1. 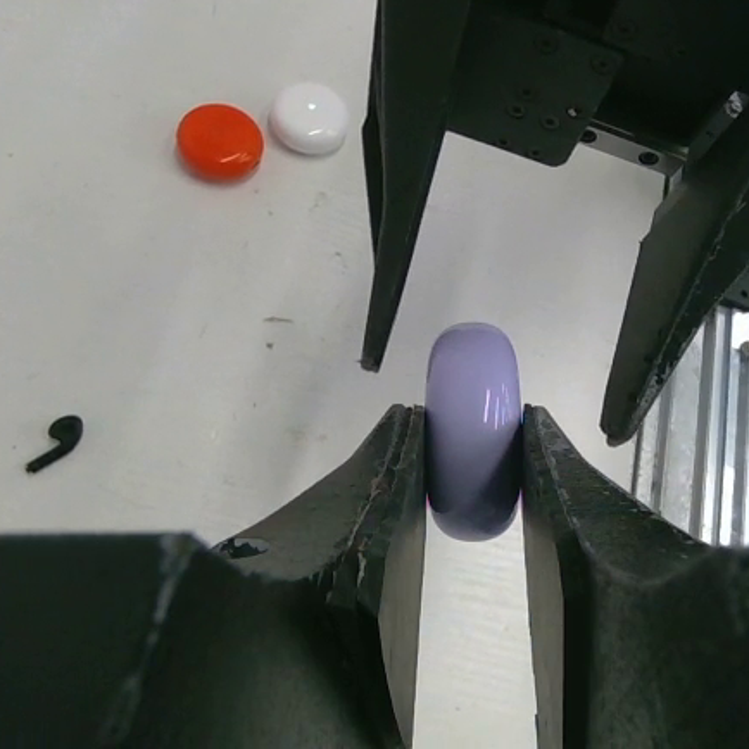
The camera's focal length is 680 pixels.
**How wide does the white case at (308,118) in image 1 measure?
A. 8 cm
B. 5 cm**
B.

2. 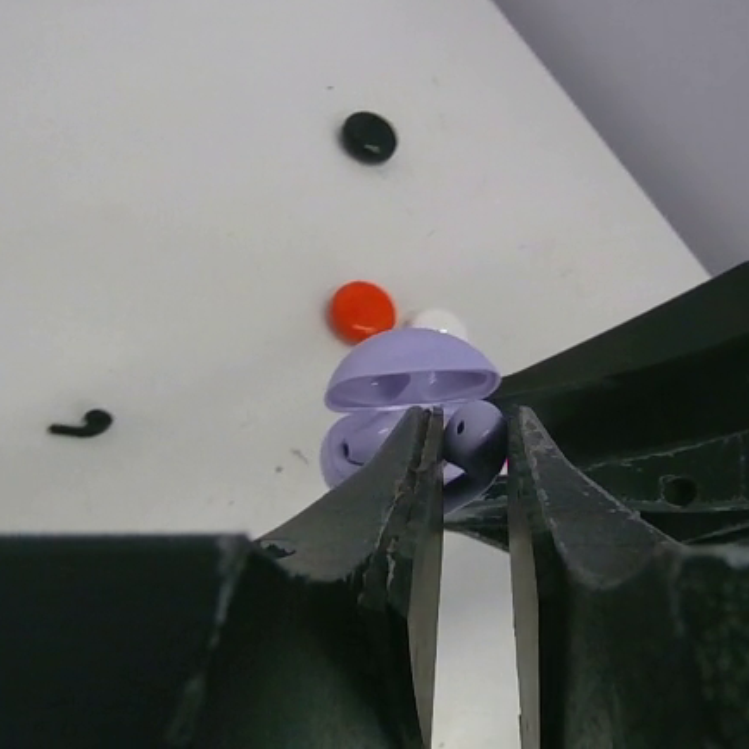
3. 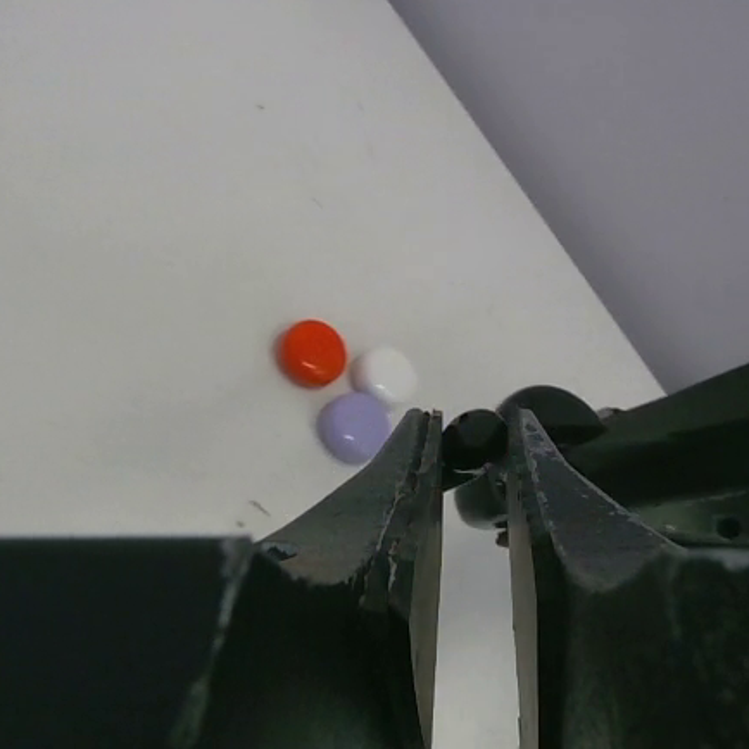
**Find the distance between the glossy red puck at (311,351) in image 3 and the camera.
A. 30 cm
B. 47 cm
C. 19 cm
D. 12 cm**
B.

